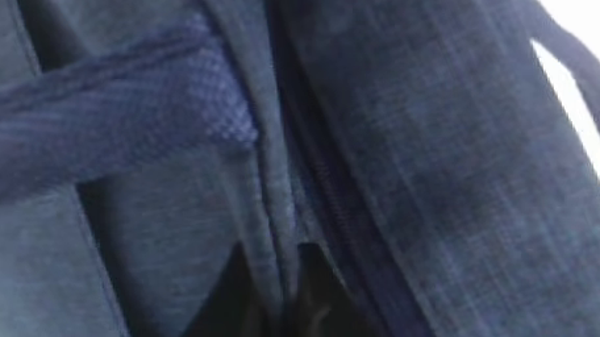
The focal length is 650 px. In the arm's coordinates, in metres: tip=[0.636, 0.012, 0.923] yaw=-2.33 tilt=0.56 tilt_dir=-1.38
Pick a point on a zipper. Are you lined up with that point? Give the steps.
Zipper: pixel (325, 208)
Where the gripper would land: (142, 233)
Offset right in the picture ≈ 0.015 m
Offset up in the picture ≈ 0.018 m
Picture right, in the arm's axes = (cos(yaw), sin(yaw)) = (cos(-2.33), sin(-2.33)) = (-0.688, -0.725)
Picture up, in the arm's axes = (-sin(yaw), cos(yaw)) = (0.725, -0.688)
Move = offset right × picture right + offset up × picture up = 0.015 × (-0.688, -0.725) + 0.018 × (0.725, -0.688) = (0.003, -0.023) m
Target = tip + move = (0.636, 0.012) + (0.003, -0.023) = (0.639, -0.011) m
Distance to move = √(0.003² + (-0.023)²) = 0.023 m
Lined up (within 0.02 m)? 0.023 ≥ 0.02, so no
